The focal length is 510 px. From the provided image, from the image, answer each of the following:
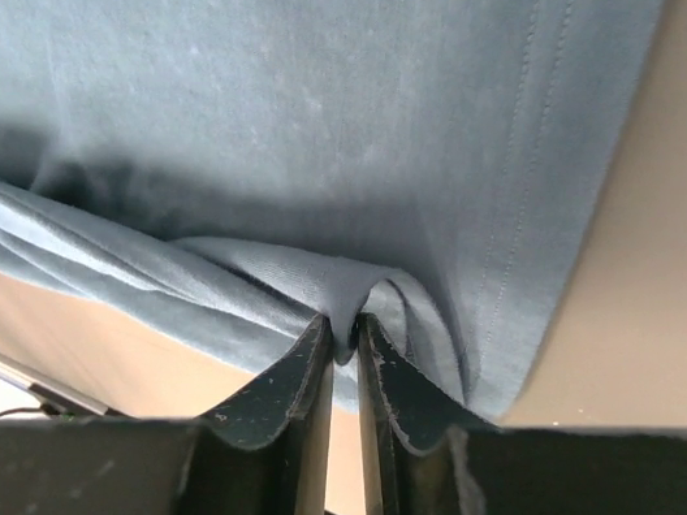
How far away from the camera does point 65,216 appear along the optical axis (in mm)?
209

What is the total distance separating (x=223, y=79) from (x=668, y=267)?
0.424ft

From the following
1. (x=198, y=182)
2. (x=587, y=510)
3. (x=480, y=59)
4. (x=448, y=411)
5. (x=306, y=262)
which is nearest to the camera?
(x=587, y=510)

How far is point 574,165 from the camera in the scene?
11.4 cm

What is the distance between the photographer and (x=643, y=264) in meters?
0.125

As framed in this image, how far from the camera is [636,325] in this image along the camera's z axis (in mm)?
139

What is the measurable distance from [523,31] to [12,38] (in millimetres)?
179

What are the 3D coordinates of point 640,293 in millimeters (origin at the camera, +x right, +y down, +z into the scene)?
(78, 9, 131)

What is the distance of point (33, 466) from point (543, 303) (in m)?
0.139

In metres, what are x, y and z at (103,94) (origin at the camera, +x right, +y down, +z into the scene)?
(-0.084, -0.057, 0.180)

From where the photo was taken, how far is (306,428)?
0.072m

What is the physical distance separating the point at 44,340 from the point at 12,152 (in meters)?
0.294

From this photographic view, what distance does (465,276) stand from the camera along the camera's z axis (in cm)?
15.5

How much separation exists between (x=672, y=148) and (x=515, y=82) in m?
0.035

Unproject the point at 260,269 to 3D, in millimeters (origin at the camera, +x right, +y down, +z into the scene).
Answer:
(-27, 4, 171)

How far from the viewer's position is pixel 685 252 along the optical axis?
0.117 m

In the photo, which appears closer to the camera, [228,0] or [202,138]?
[228,0]

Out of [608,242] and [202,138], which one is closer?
[608,242]

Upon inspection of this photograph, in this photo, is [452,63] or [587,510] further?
[452,63]

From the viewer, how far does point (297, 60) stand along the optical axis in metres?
0.131

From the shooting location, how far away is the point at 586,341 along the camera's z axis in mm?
152

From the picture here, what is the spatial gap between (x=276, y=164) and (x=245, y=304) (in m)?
0.052

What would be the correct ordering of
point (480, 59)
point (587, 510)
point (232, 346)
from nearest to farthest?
point (587, 510) < point (480, 59) < point (232, 346)
